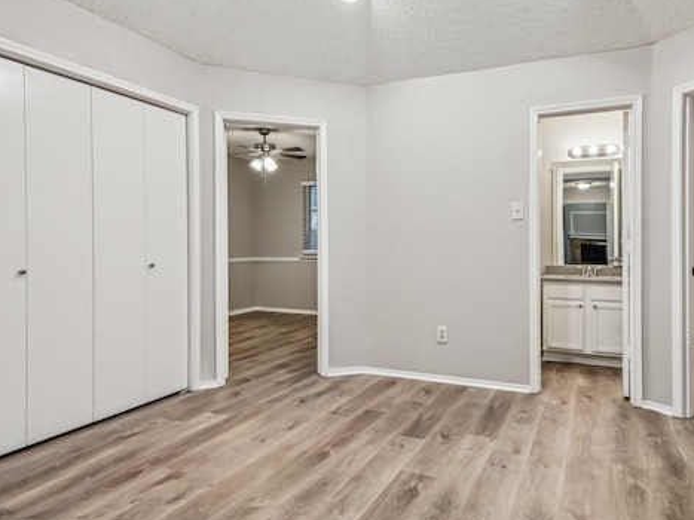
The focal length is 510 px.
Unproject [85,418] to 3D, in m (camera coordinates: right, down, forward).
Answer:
(-1.48, 0.89, 3.01)

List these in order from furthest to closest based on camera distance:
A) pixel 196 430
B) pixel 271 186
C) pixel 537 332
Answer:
1. pixel 271 186
2. pixel 537 332
3. pixel 196 430

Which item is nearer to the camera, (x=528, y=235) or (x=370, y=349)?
(x=528, y=235)

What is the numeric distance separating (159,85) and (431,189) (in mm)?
2034

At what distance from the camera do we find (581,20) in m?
3.06

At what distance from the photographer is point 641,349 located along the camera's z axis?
3.21 m

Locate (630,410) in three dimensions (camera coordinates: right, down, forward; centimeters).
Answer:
(181, 96, 316)

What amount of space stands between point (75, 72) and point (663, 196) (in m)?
3.55

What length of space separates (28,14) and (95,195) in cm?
97

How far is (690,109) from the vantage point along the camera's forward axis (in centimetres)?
297

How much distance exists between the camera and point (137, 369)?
3.34 meters

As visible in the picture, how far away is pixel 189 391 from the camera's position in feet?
12.2

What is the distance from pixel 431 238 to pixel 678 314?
170cm

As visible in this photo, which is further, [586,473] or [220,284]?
[220,284]

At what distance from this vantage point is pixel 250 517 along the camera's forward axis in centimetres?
203

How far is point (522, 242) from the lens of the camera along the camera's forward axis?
3527mm

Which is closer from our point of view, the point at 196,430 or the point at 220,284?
the point at 196,430

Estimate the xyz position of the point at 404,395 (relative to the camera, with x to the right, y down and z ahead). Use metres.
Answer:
(0.41, 0.94, 3.55)

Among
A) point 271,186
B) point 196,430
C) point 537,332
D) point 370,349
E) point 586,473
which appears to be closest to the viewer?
point 586,473

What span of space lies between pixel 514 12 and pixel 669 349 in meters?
2.36

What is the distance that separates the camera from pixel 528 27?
126 inches

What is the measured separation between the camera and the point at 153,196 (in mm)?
3404

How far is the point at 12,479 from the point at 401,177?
9.72 ft
